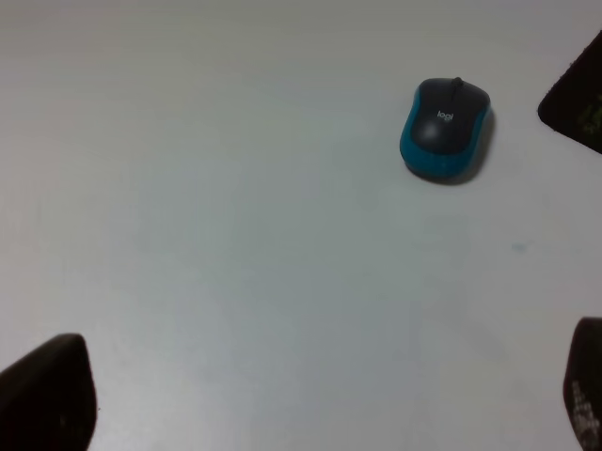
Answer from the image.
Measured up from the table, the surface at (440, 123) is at 0.04 meters.
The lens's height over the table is 0.35 meters.
